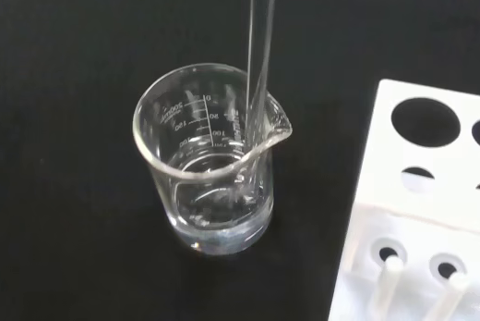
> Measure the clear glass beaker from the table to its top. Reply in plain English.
I'd say 9.5 cm.
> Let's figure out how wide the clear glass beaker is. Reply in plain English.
About 7.1 cm, judging by the image.
